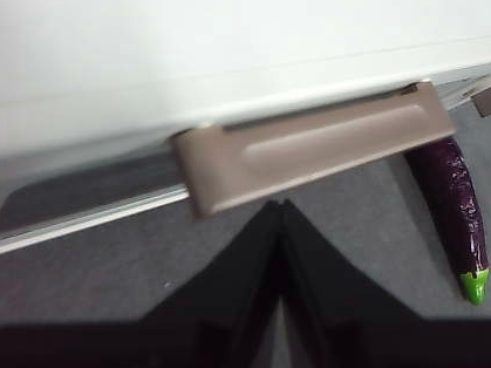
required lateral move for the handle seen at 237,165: Left
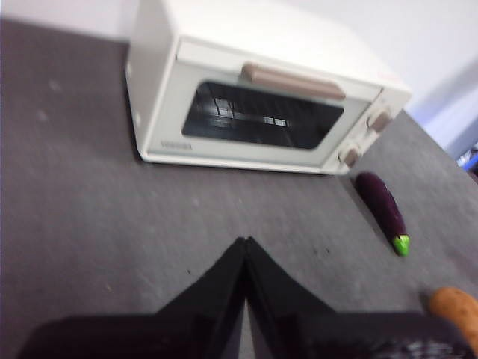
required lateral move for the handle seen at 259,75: Right
